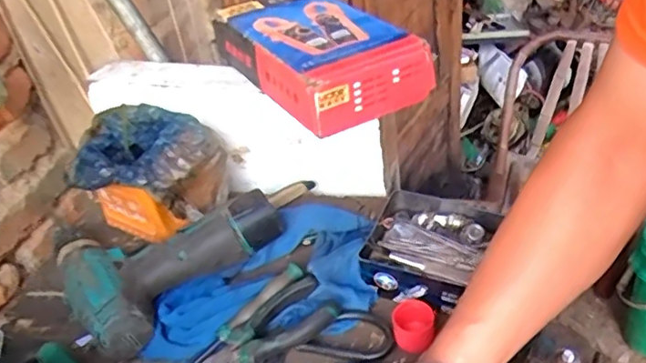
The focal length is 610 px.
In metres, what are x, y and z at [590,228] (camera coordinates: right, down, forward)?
(0.192, 0.034, 0.414)

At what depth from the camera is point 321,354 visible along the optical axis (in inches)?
21.15

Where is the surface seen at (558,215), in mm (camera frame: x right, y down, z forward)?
(171, 24, 423)

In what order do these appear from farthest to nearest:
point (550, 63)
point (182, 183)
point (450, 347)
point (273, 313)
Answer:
point (550, 63)
point (182, 183)
point (273, 313)
point (450, 347)

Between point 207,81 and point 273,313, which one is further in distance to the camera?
point 207,81

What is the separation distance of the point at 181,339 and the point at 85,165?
0.23 meters

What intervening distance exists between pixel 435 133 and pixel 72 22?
88.7 cm

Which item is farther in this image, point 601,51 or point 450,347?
point 601,51

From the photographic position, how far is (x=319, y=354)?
1.763ft

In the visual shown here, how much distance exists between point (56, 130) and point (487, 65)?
3.582 feet

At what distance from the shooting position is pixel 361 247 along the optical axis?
0.58 meters

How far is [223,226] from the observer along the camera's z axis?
0.61 meters

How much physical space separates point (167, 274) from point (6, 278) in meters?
0.36

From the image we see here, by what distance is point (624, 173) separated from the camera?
402mm

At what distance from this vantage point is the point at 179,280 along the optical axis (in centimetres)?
61.4

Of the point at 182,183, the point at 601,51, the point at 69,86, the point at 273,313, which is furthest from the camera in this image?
the point at 601,51

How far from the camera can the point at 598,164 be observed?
1.345 ft

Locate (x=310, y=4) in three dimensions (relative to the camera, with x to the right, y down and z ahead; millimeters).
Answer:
(-12, -197, 690)

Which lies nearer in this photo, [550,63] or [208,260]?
[208,260]

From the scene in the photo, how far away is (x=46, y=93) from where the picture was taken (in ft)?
2.90

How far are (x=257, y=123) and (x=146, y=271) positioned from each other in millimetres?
208

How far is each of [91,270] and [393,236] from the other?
0.29 metres

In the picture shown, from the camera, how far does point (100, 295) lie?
0.58m
